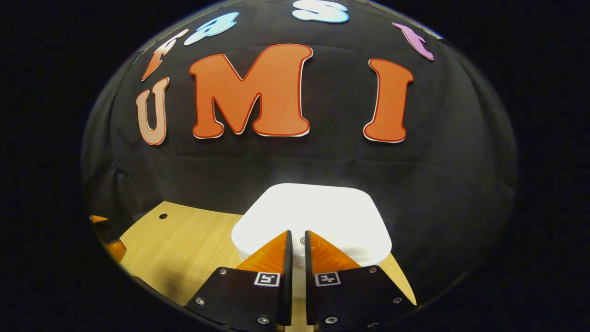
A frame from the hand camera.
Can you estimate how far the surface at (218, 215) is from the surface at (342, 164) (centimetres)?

roughly 55.4 centimetres

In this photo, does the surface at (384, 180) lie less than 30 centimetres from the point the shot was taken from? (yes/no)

no

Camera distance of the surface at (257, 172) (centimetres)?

roughly 44.3 centimetres

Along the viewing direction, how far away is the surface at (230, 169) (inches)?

roughly 17.3 inches

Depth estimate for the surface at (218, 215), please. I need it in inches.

roughly 21.9 inches

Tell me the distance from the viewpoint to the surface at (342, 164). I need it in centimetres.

roughly 41.9 centimetres

